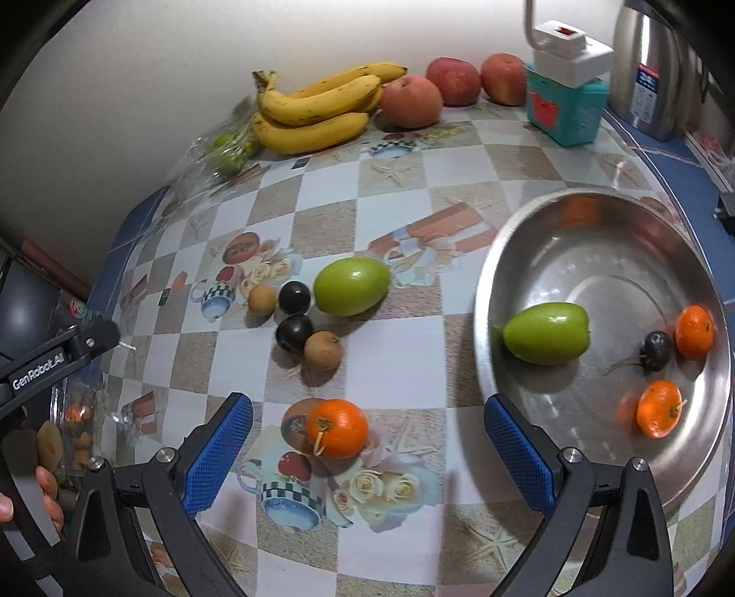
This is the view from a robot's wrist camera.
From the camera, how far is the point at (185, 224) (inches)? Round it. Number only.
14
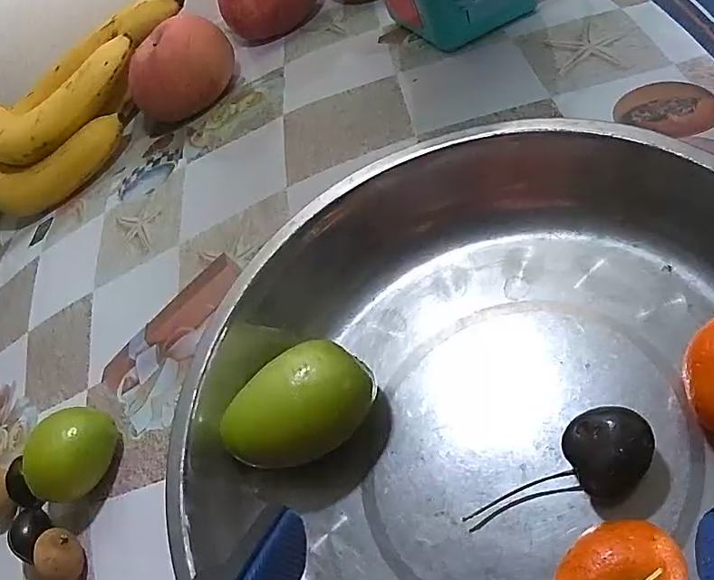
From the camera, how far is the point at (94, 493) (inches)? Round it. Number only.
9
